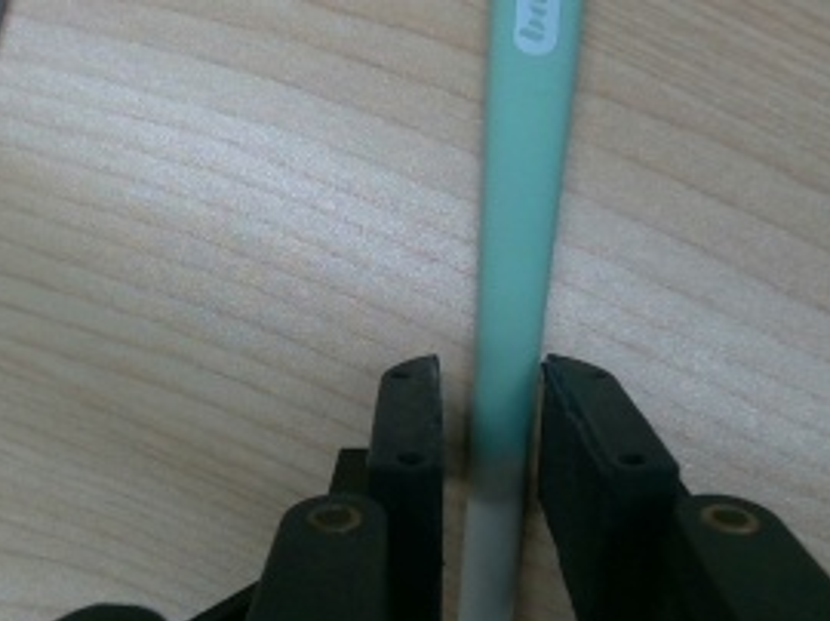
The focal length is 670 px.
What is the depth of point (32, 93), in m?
0.12
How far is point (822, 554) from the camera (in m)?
0.11
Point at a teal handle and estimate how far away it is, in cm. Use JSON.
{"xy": [524, 161], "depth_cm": 10.8}
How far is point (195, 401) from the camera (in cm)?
11.5
